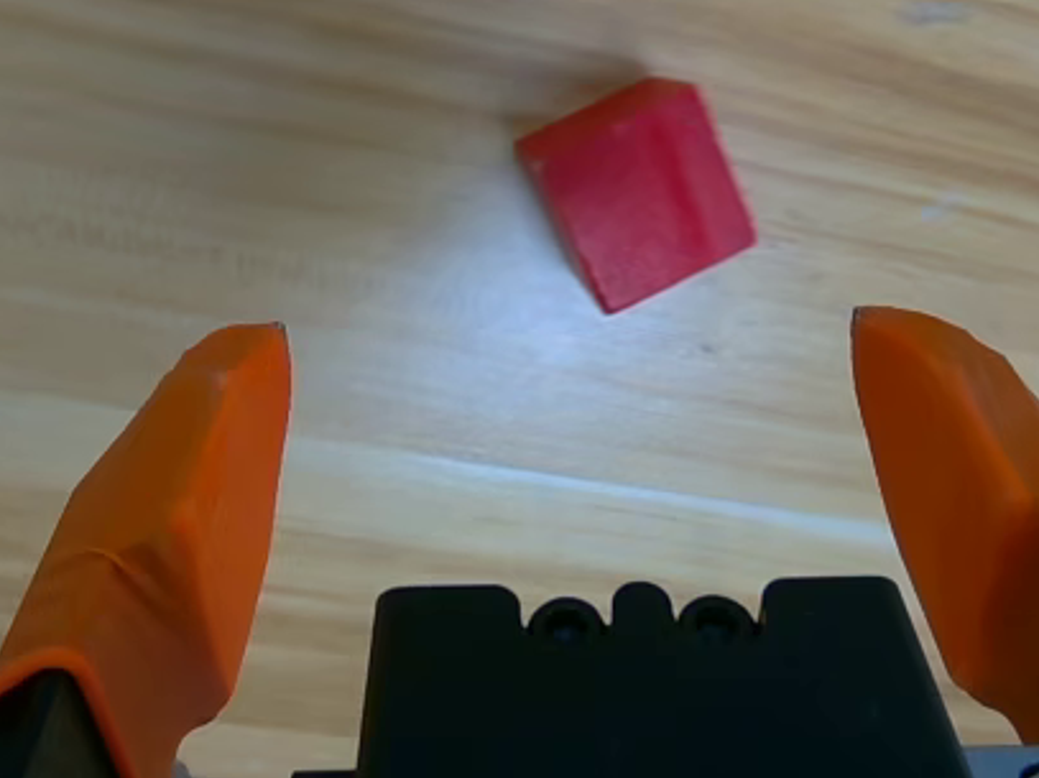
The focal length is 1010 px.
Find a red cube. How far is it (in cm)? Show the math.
Location: (634, 179)
Edges: (559, 230), (721, 149)
Size in the image = √((721 − 559)² + (230 − 149)²) = 181 px
Physical size ≈ 4.1 cm
Depth = focal length × physical size ÷ size in the image = 1010 × 4.1 ÷ 181 = 22.9 cm
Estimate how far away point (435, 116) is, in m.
0.254
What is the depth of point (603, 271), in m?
0.228
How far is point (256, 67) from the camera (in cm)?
24.5
